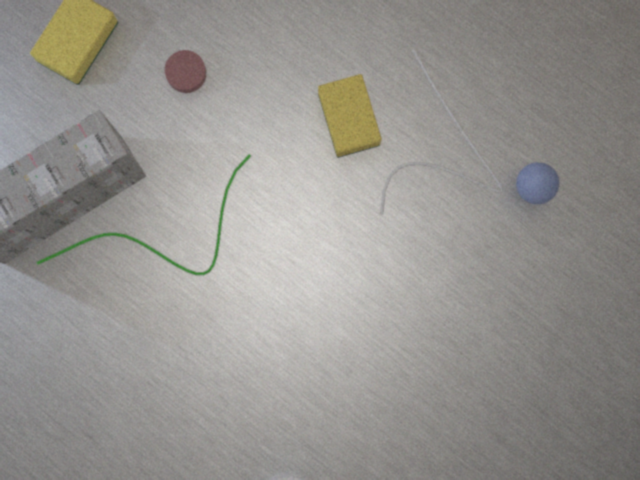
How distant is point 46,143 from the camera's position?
1.17 meters

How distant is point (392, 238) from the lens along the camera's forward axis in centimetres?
130.3

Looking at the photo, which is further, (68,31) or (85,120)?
(68,31)

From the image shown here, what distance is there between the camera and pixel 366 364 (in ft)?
4.20

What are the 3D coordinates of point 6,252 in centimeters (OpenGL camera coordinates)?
(-40.8, -1.6, -125.0)

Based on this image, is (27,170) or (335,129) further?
(335,129)

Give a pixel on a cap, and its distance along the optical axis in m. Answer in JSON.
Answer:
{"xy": [185, 71], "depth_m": 1.312}

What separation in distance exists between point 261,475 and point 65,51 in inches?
24.56

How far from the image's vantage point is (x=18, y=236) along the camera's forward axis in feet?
4.00

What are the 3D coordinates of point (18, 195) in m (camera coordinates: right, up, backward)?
(-0.365, 0.054, -1.165)

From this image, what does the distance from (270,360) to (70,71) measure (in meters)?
0.47

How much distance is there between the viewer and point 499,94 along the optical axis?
52.40 inches

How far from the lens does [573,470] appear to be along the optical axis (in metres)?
1.26

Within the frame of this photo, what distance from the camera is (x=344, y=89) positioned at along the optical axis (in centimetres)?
129.4

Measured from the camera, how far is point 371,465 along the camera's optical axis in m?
1.26

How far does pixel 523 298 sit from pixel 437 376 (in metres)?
0.16

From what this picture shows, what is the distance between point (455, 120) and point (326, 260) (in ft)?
0.86
